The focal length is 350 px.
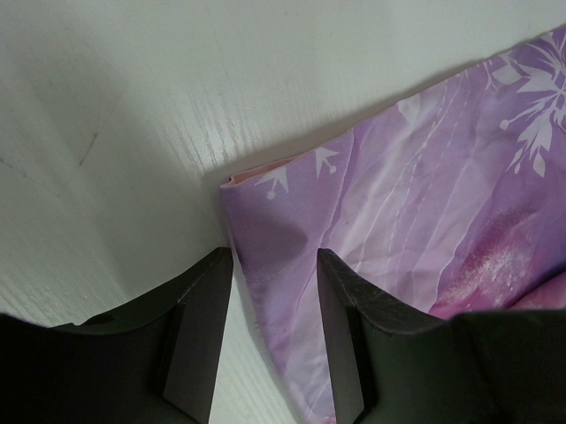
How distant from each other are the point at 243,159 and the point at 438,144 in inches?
4.85

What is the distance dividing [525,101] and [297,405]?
0.24 metres

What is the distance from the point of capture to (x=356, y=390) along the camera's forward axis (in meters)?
0.07

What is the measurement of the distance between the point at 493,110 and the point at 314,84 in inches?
5.50

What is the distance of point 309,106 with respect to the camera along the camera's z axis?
15.2cm

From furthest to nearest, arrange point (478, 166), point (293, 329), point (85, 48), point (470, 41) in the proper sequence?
point (478, 166) → point (470, 41) → point (293, 329) → point (85, 48)

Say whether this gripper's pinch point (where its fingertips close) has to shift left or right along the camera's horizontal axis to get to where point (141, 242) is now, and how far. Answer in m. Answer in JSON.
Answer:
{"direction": "left", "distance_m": 0.049}

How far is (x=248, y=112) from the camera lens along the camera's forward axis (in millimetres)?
138

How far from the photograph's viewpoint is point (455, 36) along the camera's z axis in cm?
18.4

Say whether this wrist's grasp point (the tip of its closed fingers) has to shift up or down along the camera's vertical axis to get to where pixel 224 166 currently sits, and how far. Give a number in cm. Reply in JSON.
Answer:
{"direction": "up", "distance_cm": 3.7}

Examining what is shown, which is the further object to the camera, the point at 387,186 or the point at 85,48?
the point at 387,186

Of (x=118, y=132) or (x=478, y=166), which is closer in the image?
(x=118, y=132)

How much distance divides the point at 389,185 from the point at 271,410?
0.14 meters

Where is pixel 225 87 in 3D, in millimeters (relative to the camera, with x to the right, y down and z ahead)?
(-23, -49, 130)

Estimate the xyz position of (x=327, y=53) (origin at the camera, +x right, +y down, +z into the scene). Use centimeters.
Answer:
(1.8, -7.1, 14.8)

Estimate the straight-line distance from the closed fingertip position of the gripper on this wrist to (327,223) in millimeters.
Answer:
32

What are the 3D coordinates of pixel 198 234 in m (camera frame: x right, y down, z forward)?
(-0.036, 0.007, 0.142)

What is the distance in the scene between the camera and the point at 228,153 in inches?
5.46

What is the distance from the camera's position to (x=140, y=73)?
114mm

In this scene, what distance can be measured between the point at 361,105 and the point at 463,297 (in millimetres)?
178

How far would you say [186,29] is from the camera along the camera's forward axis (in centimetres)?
11.8

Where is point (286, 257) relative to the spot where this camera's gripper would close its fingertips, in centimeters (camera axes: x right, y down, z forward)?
(0.6, 0.2, 0.6)

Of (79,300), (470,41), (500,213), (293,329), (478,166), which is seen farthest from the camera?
(500,213)

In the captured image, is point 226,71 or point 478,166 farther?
point 478,166

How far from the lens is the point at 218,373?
170 millimetres

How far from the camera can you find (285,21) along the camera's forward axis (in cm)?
13.4

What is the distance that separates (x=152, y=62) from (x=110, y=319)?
0.09m
